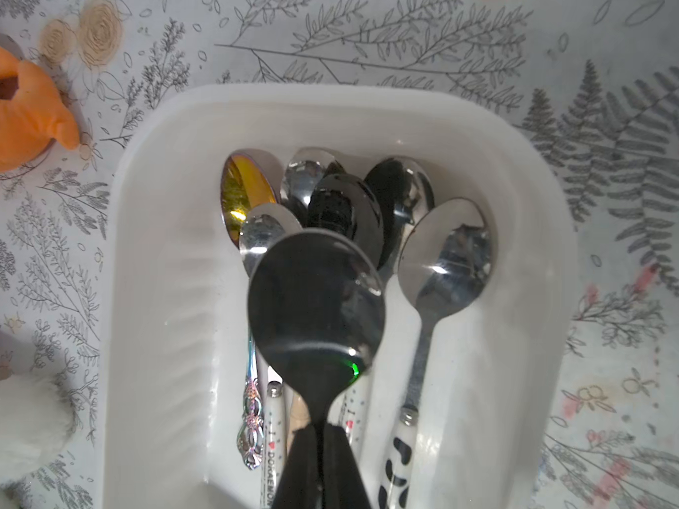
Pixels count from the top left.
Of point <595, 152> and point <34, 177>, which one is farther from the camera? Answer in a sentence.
I'd go with point <34, 177>.
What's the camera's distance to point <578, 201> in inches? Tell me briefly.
Depth: 5.7 inches.
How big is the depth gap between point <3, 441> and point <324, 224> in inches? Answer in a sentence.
I'd say 2.2 inches.
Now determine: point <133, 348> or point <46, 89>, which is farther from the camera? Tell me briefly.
Probably point <46, 89>.
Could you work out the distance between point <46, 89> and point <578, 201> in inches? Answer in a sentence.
It's about 12.0 inches.
